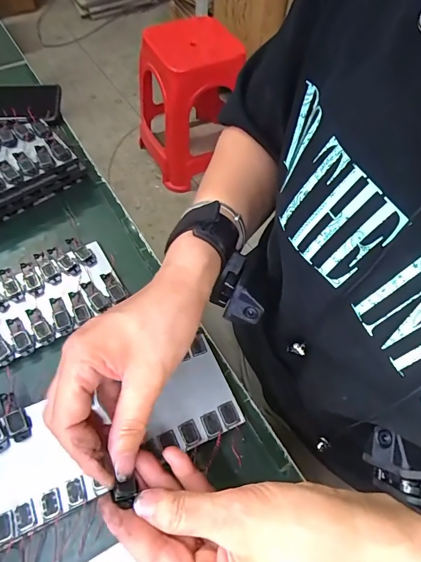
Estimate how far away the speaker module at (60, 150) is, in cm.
38.9
